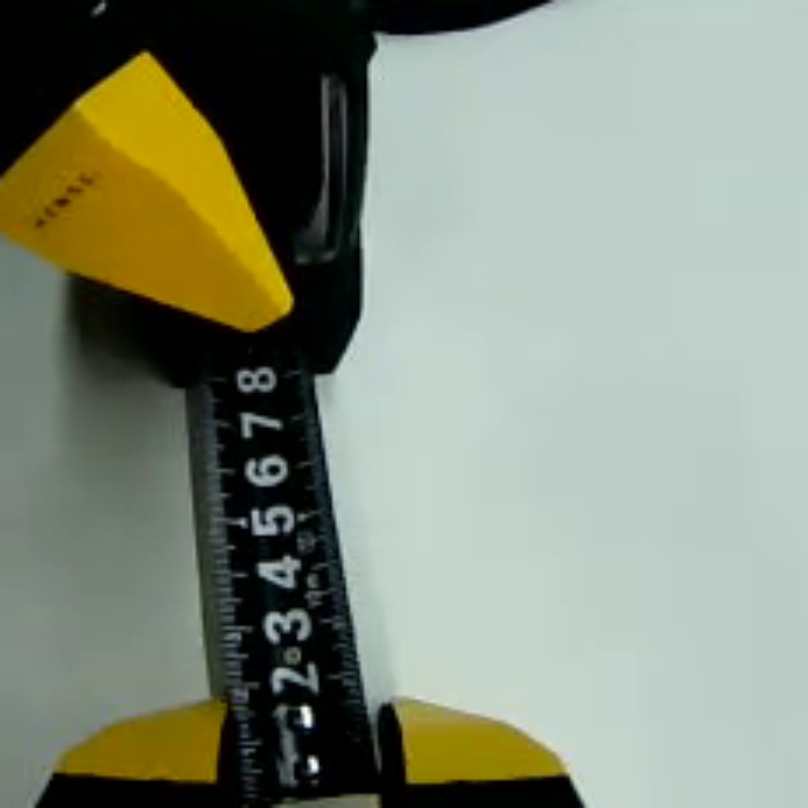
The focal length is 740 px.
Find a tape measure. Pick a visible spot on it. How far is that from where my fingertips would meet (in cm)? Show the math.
Where the fingertips would meet: at (340, 693), depth: about 12.5 cm
Tape measure: at (278, 596), depth: about 11.7 cm
Ahead = object depth - fingertip depth = 11.7 - 12.5 = -0.8 cm
Right of the fingertips: about -1.1 cm
Down from the fingertips: about -2.2 cm
Straight-line distance = sqrt(ahead^2 + right^2 + down^2) = sqrt((-0.8)^2 + (-1.1)^2 + (-2.2)^2) = 2.6 cm
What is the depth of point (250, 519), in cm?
12.4
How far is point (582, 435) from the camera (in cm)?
15.5
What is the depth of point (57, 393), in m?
0.15
